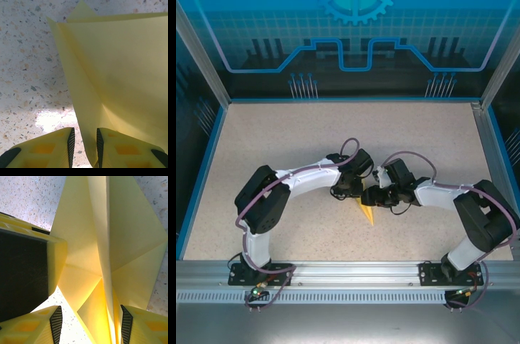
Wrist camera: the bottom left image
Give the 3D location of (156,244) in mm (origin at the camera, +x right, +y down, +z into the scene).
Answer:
(48, -10, 89)

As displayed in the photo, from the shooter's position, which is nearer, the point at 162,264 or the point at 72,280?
the point at 162,264

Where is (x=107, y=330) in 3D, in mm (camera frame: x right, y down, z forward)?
(20, 59, 114)

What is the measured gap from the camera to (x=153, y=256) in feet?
0.30

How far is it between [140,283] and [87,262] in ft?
0.14

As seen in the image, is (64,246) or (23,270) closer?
(23,270)

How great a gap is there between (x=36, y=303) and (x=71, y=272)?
0.130ft

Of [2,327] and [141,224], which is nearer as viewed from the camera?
[2,327]

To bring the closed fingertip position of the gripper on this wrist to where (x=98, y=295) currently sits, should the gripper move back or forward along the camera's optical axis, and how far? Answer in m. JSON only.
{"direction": "forward", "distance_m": 0.018}

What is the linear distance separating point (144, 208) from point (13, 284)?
0.09 metres

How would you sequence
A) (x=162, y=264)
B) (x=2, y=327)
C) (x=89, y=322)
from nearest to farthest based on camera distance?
(x=2, y=327), (x=162, y=264), (x=89, y=322)

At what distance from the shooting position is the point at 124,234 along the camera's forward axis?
0.336 ft

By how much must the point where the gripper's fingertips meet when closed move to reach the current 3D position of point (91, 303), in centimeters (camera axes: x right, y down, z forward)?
(0.1, -0.1, 1.7)

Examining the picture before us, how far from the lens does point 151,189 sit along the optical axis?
0.288ft

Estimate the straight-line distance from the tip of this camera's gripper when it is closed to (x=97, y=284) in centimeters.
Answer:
2.5

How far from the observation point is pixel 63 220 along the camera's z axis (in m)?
0.11

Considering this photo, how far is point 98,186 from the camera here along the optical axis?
99 mm

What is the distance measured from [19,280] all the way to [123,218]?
0.08 metres

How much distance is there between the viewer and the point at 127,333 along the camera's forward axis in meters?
0.07

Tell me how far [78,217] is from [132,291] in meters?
0.07

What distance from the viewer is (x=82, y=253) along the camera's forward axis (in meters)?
0.11

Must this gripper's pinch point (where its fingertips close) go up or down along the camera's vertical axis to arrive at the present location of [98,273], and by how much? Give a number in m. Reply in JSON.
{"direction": "up", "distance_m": 0.025}

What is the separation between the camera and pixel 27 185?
0.20 metres

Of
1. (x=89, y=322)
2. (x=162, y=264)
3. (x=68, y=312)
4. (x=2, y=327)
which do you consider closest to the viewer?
(x=2, y=327)

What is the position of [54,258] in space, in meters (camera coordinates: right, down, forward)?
(-0.016, -0.001, 0.077)

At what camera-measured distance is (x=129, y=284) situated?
10.5 centimetres

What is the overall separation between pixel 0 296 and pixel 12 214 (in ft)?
0.75
